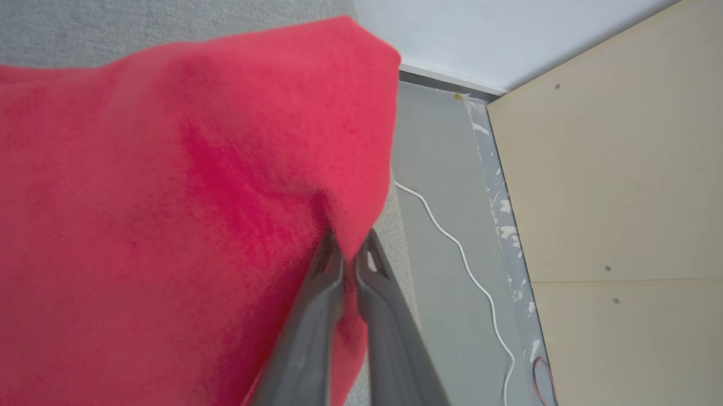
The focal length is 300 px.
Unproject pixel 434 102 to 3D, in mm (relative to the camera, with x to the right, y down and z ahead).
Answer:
(212, -293, 889)

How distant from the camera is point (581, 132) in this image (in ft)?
2.495

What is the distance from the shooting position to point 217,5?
193 mm

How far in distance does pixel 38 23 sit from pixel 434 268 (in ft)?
2.349

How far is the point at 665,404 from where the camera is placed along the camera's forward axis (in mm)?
609

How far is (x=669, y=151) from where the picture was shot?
1.996 ft

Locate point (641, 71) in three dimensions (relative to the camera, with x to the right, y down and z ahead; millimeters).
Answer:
(611, -288, 644)

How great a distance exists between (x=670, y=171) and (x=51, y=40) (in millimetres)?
926

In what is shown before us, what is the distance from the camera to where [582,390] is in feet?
2.516

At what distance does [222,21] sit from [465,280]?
74.8 cm

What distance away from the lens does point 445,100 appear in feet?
3.031

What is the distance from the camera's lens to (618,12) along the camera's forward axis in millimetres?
641

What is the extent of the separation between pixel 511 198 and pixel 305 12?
906 mm

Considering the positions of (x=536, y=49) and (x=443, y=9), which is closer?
(x=443, y=9)

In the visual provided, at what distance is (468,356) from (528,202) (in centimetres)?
50.6

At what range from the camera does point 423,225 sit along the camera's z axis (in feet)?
2.419

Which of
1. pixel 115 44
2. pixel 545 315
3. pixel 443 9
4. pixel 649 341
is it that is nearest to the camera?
pixel 115 44

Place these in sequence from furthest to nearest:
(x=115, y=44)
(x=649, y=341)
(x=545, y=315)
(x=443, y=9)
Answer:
(x=545, y=315) > (x=649, y=341) > (x=443, y=9) > (x=115, y=44)

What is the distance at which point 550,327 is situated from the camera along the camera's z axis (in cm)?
84.8

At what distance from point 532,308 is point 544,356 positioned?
14.5 cm

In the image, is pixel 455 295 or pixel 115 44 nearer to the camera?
pixel 115 44

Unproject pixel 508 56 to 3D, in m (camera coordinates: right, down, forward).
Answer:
(0.363, -0.361, 0.753)

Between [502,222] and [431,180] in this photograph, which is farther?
[502,222]
